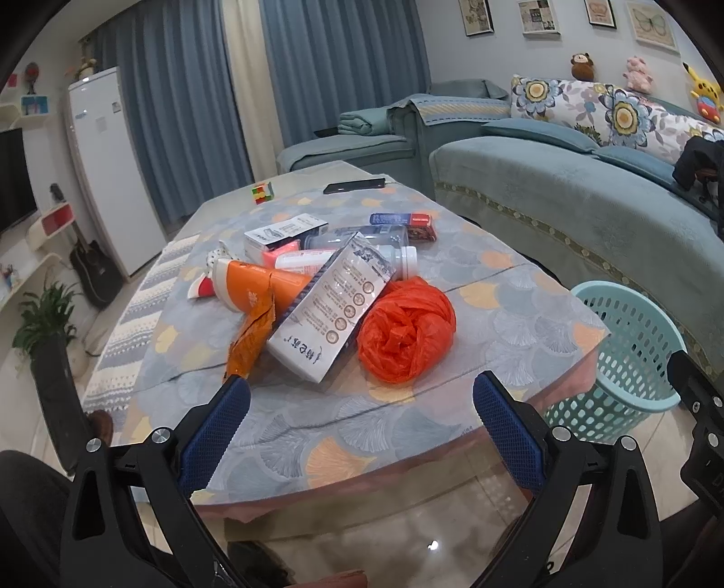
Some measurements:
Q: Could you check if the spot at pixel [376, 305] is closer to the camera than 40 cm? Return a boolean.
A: true
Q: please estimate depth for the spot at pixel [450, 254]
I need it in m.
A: 0.371 m
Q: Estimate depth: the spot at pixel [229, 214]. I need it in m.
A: 0.776 m
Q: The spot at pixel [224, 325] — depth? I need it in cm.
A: 32.4 cm
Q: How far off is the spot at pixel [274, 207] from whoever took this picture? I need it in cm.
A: 66.5 cm
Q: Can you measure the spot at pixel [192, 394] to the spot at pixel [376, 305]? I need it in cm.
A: 21.2 cm
